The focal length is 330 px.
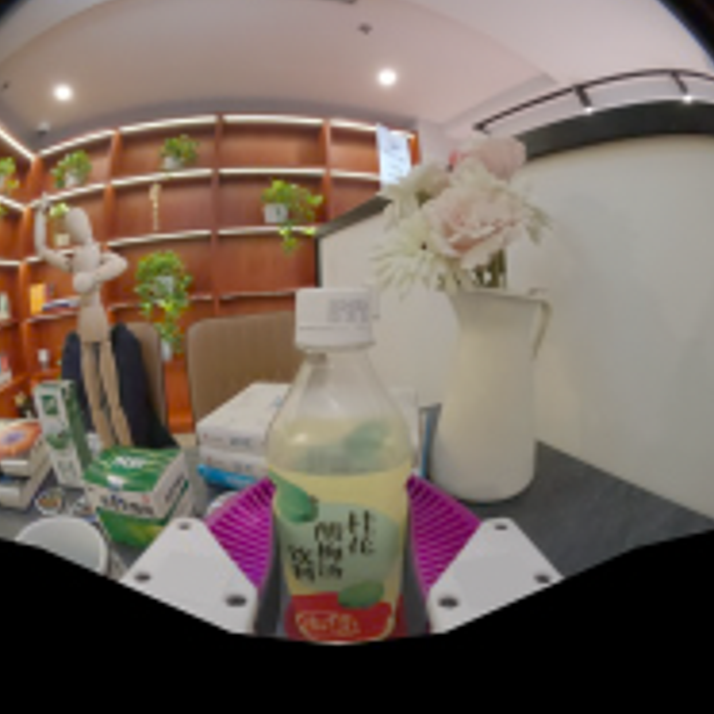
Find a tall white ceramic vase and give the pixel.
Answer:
(489, 389)

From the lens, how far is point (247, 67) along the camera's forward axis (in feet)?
4.572

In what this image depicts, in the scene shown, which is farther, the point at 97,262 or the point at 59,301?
the point at 59,301

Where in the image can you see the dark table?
[600, 500]

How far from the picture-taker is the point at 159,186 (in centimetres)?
175.9

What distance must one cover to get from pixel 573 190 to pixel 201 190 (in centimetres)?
228.9

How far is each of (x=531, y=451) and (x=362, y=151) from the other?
262.2 cm

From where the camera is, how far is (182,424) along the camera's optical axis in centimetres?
211.1

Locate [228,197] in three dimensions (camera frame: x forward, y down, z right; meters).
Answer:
(2.000, -1.091, -0.878)

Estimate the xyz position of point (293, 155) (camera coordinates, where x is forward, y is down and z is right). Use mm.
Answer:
(2121, -1482, -454)

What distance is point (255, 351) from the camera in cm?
96.9

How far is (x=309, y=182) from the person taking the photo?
217.3 centimetres

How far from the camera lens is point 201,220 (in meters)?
1.963

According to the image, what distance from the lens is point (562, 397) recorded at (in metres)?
0.387

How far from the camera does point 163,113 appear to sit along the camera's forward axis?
1.625 m

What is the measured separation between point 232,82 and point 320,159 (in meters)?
0.911

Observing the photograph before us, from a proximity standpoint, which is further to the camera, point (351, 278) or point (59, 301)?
point (59, 301)

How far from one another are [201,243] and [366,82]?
5.336 ft
